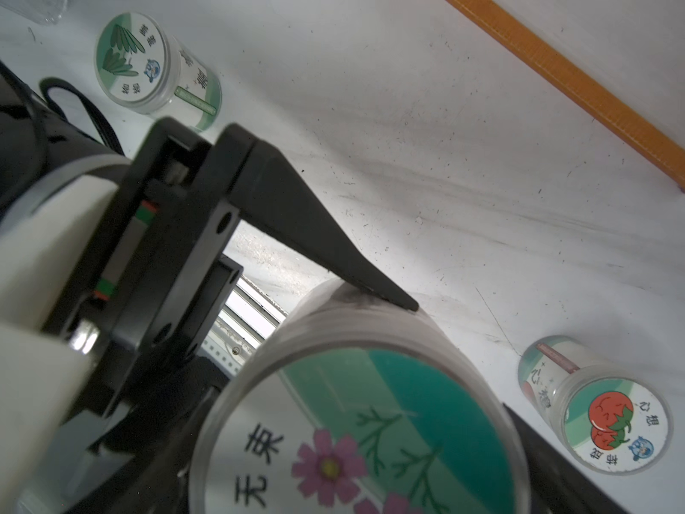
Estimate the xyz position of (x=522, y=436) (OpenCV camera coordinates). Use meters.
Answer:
(0.048, 0.045, 0.075)

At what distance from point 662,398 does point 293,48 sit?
46.8 cm

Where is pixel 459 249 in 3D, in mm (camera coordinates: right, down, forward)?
(133, -8, 322)

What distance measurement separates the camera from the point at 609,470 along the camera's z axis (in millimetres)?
232

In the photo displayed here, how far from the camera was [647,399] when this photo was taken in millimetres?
225

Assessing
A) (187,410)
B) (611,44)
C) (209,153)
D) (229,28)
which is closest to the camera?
(209,153)

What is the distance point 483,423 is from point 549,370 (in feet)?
0.901

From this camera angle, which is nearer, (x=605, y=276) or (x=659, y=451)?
(x=659, y=451)

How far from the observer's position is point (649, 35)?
0.271m

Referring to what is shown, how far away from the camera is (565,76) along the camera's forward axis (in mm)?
275

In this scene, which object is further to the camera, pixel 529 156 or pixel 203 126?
pixel 203 126

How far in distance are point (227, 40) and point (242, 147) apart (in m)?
0.357

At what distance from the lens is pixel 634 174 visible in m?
0.284

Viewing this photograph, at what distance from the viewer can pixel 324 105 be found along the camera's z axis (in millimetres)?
336

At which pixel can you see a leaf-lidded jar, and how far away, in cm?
(158, 67), 27.6 cm

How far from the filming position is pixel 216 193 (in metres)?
0.084

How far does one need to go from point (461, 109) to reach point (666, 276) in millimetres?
266

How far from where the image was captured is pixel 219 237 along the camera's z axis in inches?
3.87
